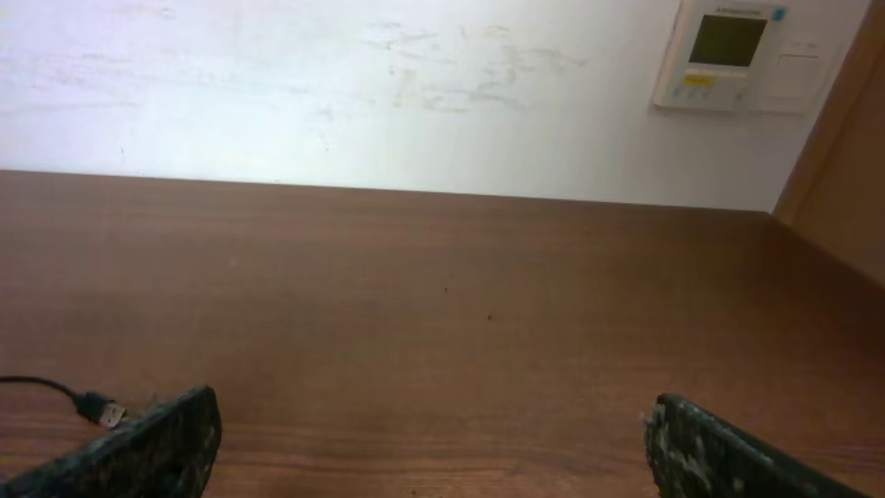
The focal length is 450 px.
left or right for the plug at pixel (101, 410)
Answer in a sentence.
In the photo, the plug at pixel (101, 410) is found to the left of the gripper.

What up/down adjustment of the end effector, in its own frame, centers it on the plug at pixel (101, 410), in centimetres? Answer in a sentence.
The gripper's vertical error to the plug at pixel (101, 410), expressed in its own frame, is 14 centimetres down.

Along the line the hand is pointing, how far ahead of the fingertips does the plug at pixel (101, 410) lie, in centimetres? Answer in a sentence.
The fingertips would come level with the plug at pixel (101, 410) after a forward move of 14 centimetres.

